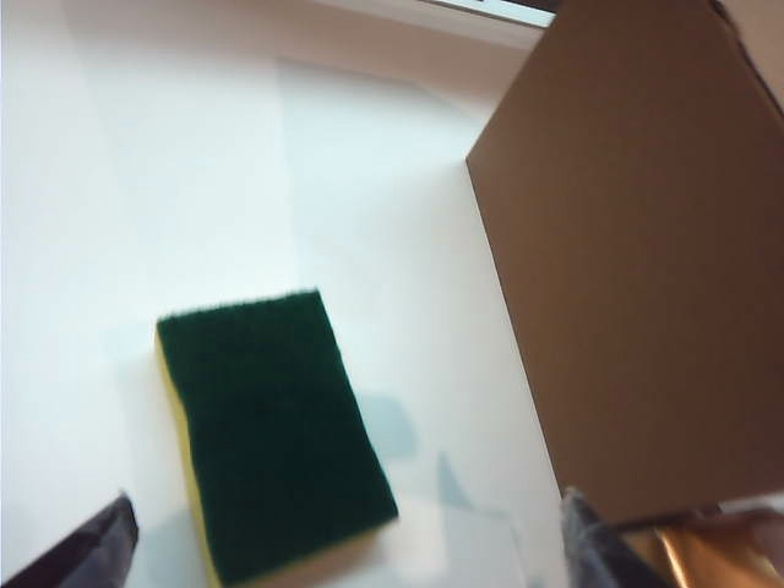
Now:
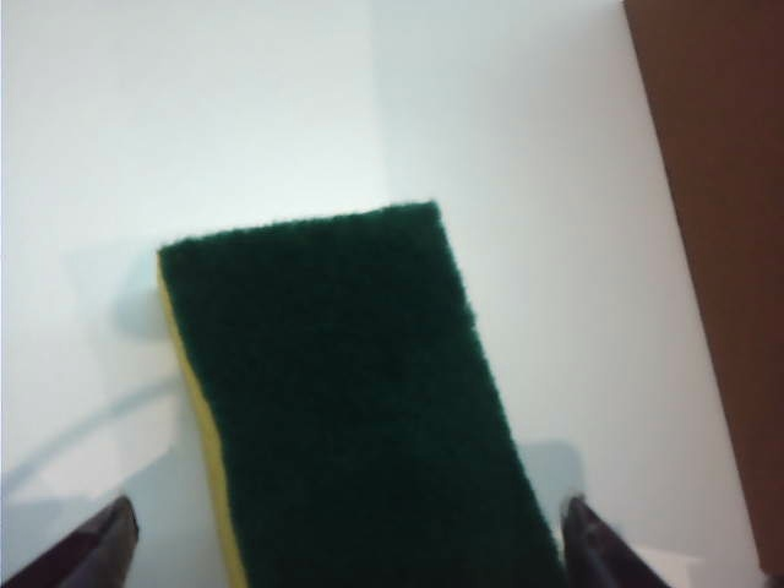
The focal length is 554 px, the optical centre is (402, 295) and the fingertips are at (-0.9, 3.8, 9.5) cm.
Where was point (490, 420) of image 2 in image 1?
[348, 411]
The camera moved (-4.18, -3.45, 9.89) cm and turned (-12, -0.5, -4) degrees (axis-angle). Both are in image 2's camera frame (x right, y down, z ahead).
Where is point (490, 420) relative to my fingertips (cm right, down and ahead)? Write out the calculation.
Same point in image 1: (348, 411)
Lens distortion: small
Without the rotation = (348, 411) rotated by (12, 0.5, 4) degrees = (350, 290)
Shift in x = 350 − 490 = -140 px
Pixels from centre = 350 − 402 = -52 px
Depth = (focal length × move right − pixels from centre × move ahead) ÷ shift = (554 × (-4.18) − (-52) × 9.89) ÷ (-140) = (-2315.72 − (-514.28)) ÷ (-140) = -1801.44 ÷ (-140) = 12.9 cm
Right of the camera = (x − centre x) × depth ÷ focal length = (490 − 402) × 12.9 ÷ 554 = 2.0 cm
Down from the camera = (y − centre y) × depth ÷ focal length = (420 − 295) × 12.9 ÷ 554 = 2.9 cm
Offset = (right, down, depth) − fingertips = (2.0, 2.9, 12.9) − (-0.9, 3.8, 9.5) = (2.9, -0.9, 3.4) cm
Between the fingers? no
